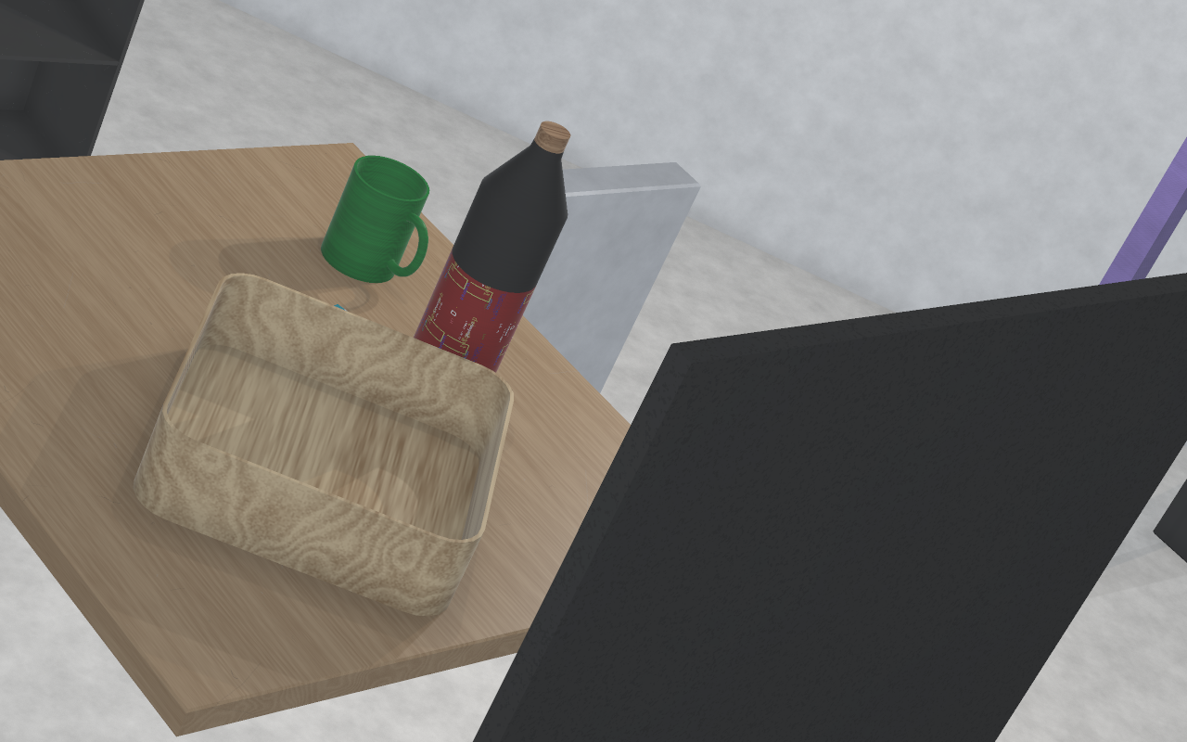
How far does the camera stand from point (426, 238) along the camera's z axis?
103.55 inches

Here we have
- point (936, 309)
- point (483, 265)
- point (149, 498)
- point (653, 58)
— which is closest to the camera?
point (936, 309)

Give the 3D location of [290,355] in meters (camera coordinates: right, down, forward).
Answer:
(-0.289, -0.015, 2.468)

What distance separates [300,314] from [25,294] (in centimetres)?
25.6

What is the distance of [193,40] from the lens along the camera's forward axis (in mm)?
5031

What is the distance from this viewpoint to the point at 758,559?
183.2 cm

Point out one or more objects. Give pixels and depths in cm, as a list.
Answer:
- bottle (500, 253): 242.2 cm
- mug (377, 221): 263.2 cm

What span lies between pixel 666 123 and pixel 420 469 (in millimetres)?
2825

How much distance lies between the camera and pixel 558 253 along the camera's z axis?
3.739 meters

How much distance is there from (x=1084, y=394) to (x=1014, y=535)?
0.152 meters

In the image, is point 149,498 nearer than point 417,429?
Yes

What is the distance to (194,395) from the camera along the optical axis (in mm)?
2379

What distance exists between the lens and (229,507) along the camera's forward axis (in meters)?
2.205

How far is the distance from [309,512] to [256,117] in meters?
2.772

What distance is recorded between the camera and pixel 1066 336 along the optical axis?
1.919 m

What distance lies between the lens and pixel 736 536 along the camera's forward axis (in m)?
1.789

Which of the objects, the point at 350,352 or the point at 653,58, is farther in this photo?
the point at 653,58

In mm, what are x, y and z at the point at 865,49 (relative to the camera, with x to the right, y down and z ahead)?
(529, -624, 5027)
